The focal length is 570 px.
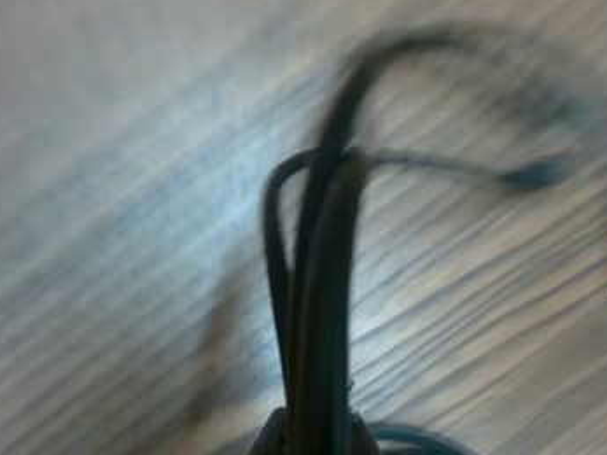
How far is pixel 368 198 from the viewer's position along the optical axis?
0.223 meters

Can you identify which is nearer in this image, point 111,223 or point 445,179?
point 111,223

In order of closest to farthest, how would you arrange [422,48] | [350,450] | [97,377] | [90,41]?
1. [350,450]
2. [97,377]
3. [90,41]
4. [422,48]

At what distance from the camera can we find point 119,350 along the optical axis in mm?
200

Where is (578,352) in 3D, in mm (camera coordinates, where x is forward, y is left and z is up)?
(226, -112, -51)

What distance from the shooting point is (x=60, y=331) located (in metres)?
0.198

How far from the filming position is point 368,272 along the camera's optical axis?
0.716 ft

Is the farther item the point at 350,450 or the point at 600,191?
the point at 600,191

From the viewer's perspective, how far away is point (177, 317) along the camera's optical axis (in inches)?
8.05

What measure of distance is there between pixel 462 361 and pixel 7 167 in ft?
0.598

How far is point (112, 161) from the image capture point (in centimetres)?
21.1

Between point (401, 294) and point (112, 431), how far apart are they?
11.4cm

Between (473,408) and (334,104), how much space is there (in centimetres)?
13.1

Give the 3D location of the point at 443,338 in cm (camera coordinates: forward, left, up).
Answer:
(21.8, -5.5, -4.3)

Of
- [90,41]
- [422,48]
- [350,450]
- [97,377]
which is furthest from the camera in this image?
[422,48]

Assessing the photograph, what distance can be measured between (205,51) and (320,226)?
0.082 m

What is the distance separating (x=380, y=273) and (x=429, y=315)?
25mm

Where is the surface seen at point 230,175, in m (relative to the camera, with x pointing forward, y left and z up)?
(0.216, 0.027, 0.019)

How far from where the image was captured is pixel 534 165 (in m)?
0.238

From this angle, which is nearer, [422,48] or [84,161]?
[84,161]

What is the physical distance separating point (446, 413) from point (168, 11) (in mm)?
189

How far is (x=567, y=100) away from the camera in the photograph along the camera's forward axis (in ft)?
0.806

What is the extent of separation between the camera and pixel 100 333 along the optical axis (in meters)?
0.200
